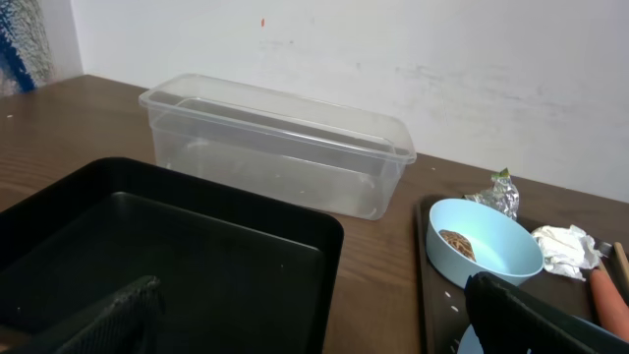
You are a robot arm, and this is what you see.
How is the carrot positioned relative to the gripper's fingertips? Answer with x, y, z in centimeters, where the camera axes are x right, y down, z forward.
[29.3, 9.7, 21.8]
